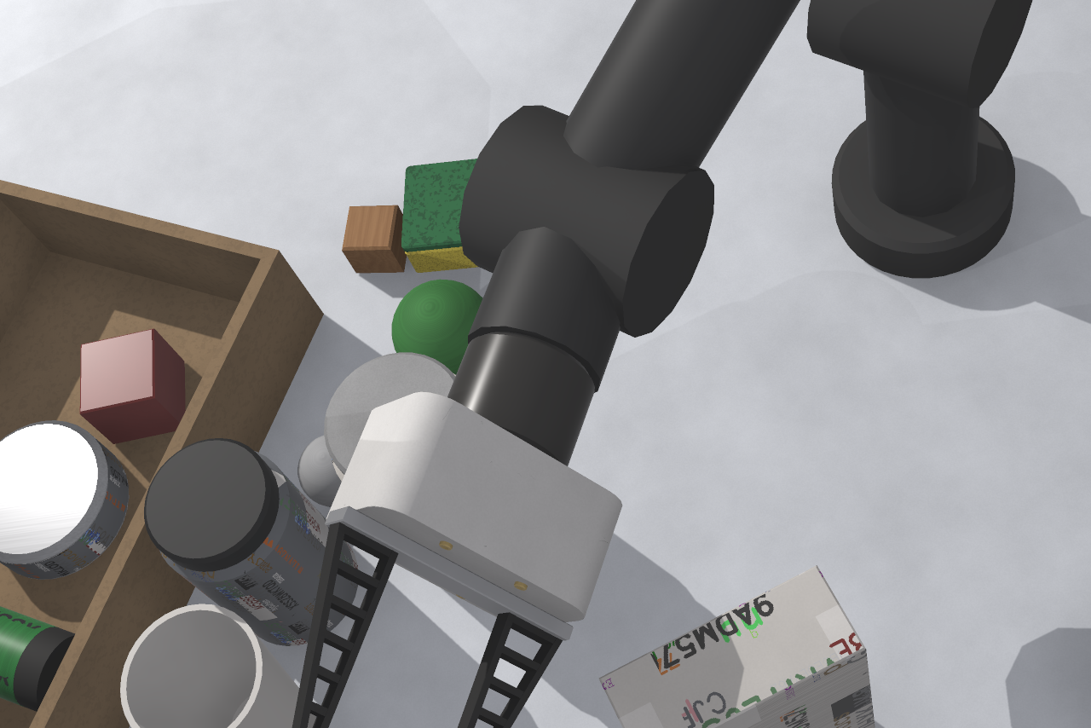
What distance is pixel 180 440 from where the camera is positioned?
2.740 feet

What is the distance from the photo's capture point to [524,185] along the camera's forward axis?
2.101ft

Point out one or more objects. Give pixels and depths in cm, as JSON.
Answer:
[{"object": "jar", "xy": [244, 537], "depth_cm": 73.8}, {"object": "ball", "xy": [436, 320], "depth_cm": 85.8}]

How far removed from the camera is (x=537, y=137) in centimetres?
64.7

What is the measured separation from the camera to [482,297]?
88.6cm

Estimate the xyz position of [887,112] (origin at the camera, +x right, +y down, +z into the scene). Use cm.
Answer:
(16.5, -12.1, 77.6)

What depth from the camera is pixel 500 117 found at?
97.7 cm

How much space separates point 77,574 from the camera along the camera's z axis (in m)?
0.90

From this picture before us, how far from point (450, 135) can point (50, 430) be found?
29.2cm

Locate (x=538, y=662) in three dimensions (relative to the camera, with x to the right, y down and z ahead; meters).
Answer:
(-0.003, 0.114, 0.612)

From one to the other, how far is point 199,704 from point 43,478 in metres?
0.17

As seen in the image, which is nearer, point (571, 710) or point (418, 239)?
point (571, 710)

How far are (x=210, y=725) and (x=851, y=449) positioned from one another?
358 mm

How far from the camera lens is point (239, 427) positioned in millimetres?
882

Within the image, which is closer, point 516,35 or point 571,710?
point 571,710

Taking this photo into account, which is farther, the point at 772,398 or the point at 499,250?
the point at 772,398

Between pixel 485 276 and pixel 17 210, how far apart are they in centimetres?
28.2

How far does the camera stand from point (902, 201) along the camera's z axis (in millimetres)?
840
